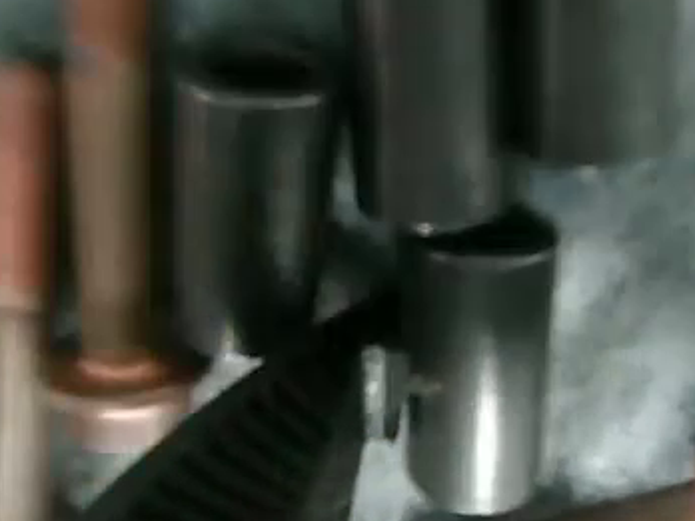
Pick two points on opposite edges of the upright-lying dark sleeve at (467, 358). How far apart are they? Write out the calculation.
Actual size ≈ 1.7 cm
Edges: (405, 355), (549, 364)
Size in pixels = √((549 - 405)² + (364 - 355)²) = 144 px
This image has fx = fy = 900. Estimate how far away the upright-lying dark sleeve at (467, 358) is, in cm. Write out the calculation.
Distance = focal length × actual size / size in pixels = 900 × 1.7 / 144 = 10.6 cm
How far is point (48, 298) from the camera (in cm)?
11.0
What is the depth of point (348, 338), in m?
0.106
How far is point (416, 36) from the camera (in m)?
0.089
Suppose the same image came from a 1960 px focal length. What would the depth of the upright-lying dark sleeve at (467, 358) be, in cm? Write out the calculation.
Distance = focal length × actual size / size in pixels = 1960 × 1.7 / 144 = 23.1 cm
